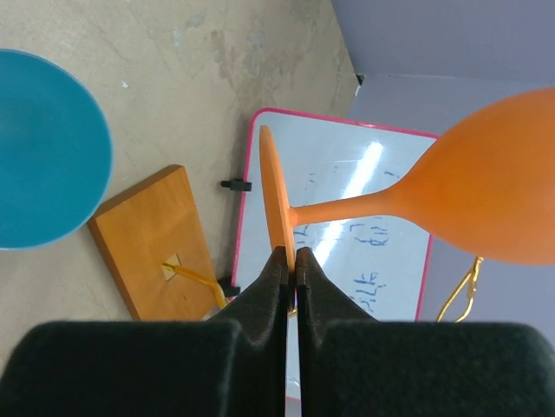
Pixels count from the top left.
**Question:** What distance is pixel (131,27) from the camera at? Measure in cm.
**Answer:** 37.7 centimetres

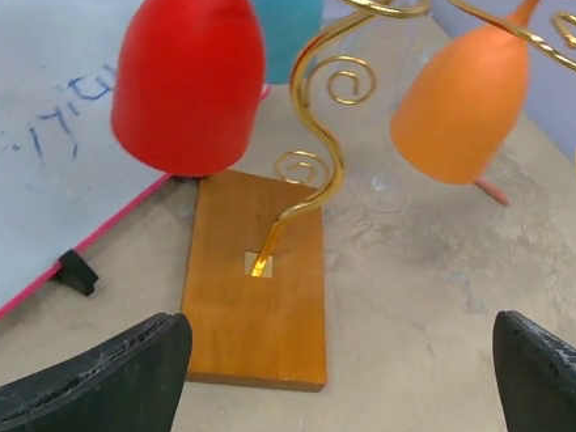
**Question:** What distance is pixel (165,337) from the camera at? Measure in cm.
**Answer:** 13.3 centimetres

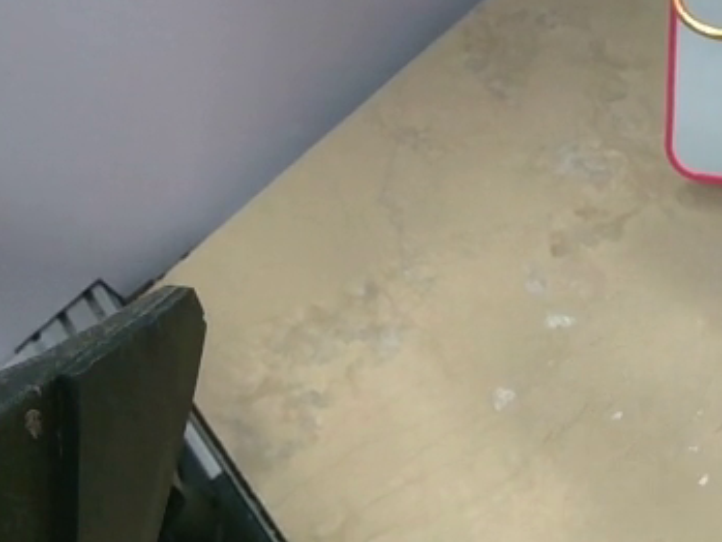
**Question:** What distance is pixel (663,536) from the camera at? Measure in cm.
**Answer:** 54.5 centimetres

